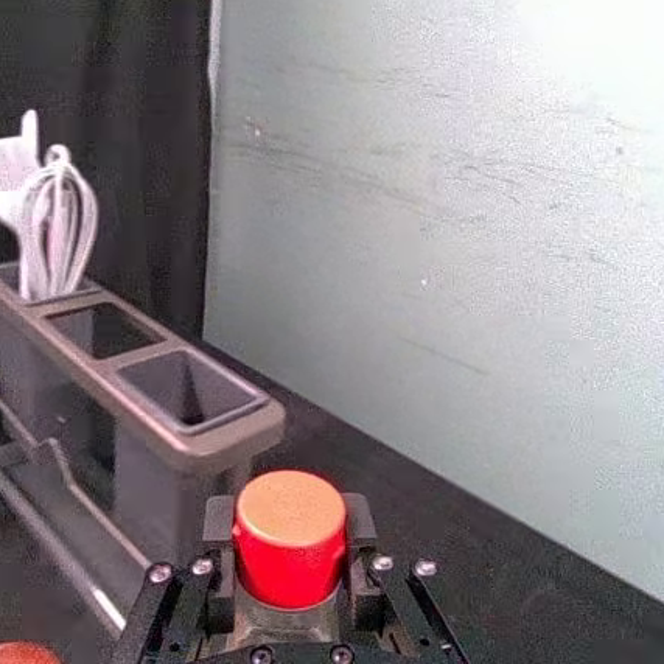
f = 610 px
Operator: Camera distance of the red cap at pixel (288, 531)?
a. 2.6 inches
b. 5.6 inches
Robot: b. 5.6 inches
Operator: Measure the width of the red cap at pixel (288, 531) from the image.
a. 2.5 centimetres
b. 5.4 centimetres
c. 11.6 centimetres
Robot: a. 2.5 centimetres
